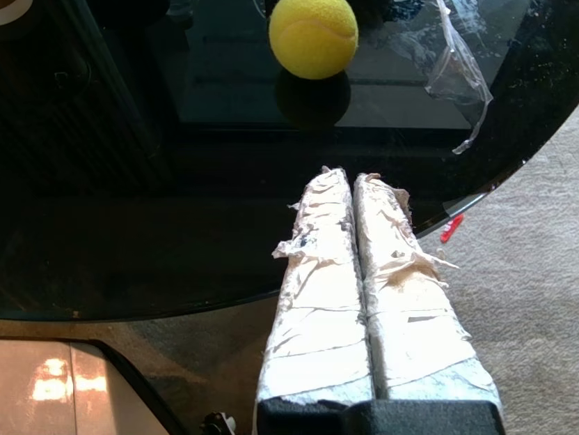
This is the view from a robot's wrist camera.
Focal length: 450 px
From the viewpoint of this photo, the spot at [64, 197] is 311 mm away.
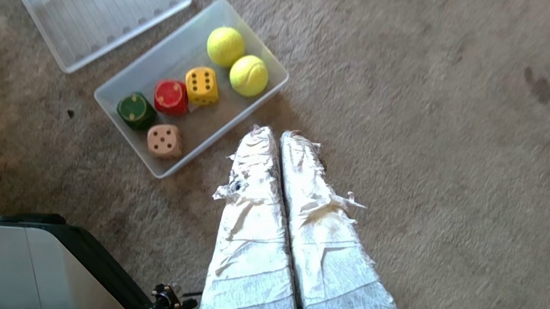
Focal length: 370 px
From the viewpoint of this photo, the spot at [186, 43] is 628 mm away.
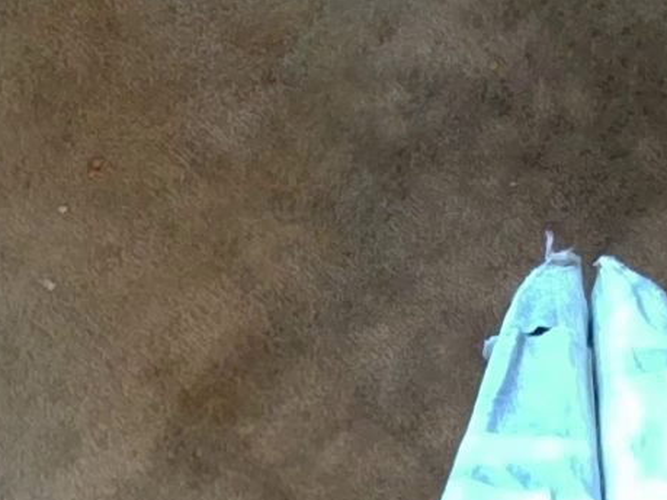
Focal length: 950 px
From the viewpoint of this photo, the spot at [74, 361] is 558 mm away.
